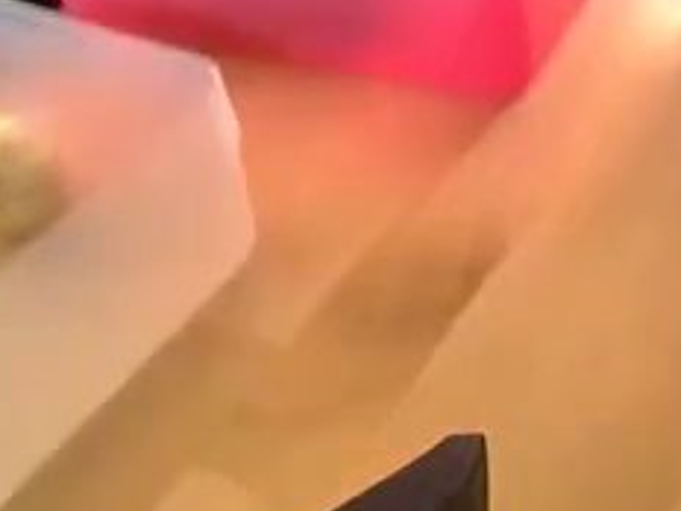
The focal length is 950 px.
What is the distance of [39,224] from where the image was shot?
39.5 cm

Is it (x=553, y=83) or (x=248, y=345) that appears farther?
(x=553, y=83)

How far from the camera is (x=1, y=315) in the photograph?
11.77 inches

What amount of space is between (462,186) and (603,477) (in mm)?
139

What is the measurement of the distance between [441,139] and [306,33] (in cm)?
8.1

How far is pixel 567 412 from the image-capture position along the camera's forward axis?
280 mm

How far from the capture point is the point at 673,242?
31.9cm

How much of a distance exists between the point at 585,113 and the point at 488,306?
10.9 cm

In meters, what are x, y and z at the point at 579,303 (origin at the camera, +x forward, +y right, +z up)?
(0.309, 0.079, -0.016)

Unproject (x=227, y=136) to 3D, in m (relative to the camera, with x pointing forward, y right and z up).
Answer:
(0.334, -0.034, 0.038)

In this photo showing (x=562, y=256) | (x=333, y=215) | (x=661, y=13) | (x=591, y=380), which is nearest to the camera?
(x=591, y=380)

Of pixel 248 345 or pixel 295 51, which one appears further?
pixel 295 51

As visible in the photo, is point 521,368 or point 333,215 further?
point 333,215

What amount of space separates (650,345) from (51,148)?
233mm

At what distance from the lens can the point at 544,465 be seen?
26.9 centimetres

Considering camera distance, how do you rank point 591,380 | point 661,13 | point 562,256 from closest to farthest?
point 591,380 → point 562,256 → point 661,13

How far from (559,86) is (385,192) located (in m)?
0.09

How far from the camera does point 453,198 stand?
0.36m

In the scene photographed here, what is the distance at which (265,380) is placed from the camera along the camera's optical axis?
32.0 centimetres

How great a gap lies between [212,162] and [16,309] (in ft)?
0.24

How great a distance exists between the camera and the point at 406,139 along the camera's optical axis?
1.285 feet

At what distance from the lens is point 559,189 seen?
351mm

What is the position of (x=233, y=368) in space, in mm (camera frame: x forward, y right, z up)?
(326, -33, -37)
